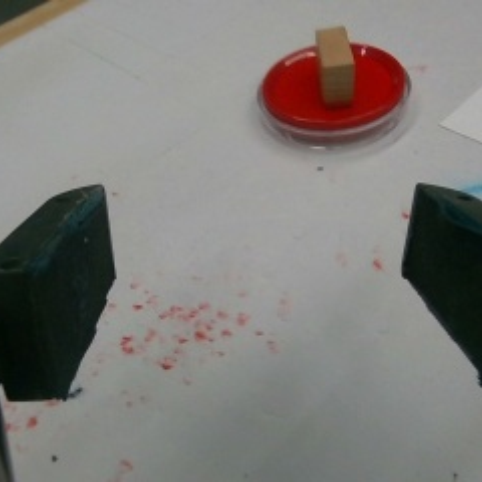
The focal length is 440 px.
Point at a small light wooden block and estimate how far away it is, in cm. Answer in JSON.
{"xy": [332, 41], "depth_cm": 21.2}
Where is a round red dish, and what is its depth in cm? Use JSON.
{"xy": [292, 99], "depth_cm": 22.8}
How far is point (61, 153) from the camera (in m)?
0.251
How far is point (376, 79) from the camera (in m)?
0.228
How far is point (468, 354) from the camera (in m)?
0.089
